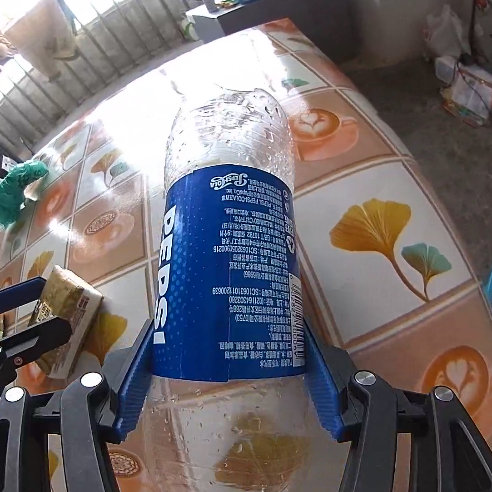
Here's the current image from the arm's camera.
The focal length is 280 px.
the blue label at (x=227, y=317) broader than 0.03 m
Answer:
Yes
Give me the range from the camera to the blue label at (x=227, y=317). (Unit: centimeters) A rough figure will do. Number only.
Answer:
8
